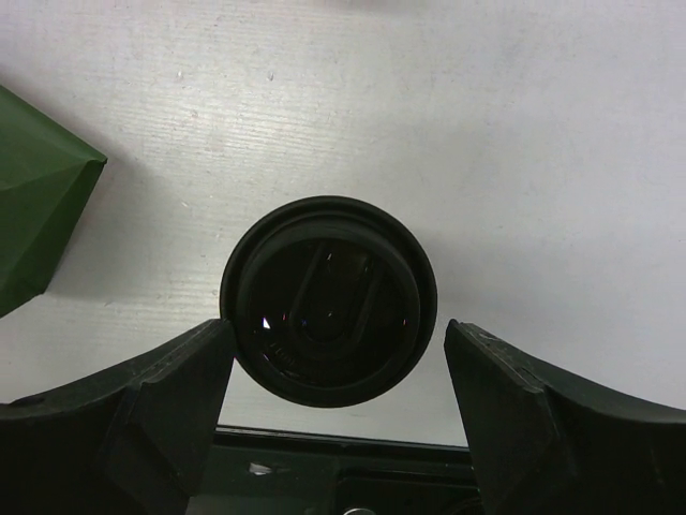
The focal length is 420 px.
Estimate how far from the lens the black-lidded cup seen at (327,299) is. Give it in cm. It's about 15.8 cm away.
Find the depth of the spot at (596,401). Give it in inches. Around 2.9 in.
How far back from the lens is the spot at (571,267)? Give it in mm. I'd estimate 261 mm.
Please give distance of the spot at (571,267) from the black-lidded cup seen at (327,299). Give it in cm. About 18.1 cm.
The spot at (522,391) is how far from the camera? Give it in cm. Estimated at 8.8 cm.
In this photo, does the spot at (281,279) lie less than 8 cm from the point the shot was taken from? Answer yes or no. No
